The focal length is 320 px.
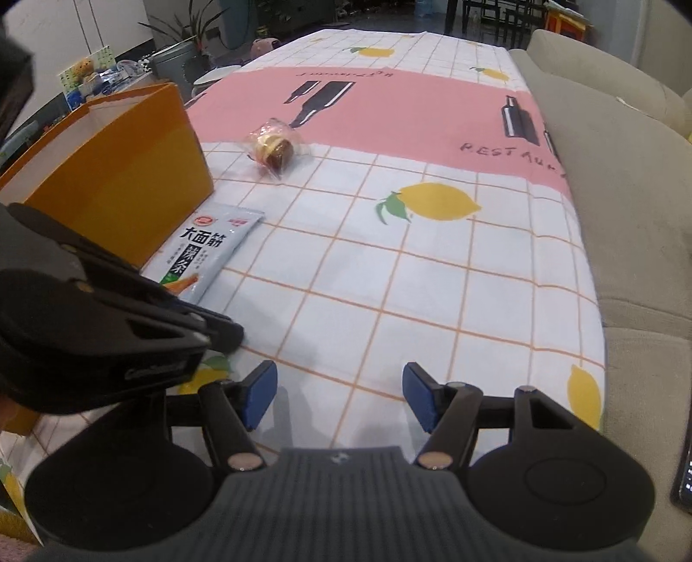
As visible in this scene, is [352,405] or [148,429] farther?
[352,405]

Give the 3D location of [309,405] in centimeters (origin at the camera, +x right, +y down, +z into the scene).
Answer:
(-1.7, 5.9, 16.2)

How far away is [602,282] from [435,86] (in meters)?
0.359

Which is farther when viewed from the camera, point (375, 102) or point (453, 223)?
point (375, 102)

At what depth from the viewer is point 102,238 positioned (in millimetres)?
184

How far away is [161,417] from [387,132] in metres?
0.329

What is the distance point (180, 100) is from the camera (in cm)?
19.6

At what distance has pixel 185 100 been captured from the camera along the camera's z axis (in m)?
1.340

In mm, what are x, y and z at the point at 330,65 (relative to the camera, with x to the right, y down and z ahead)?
(-21, -411, 483)

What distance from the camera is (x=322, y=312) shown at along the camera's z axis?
194 mm

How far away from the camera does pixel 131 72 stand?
1.194 m

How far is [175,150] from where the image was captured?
215 mm

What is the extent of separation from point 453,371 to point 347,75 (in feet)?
1.558

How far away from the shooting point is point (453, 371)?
0.165 m

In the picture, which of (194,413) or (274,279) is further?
(274,279)

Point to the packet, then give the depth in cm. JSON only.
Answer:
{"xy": [208, 251], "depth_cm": 21.7}

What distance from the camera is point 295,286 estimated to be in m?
0.206

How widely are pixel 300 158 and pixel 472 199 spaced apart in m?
0.163
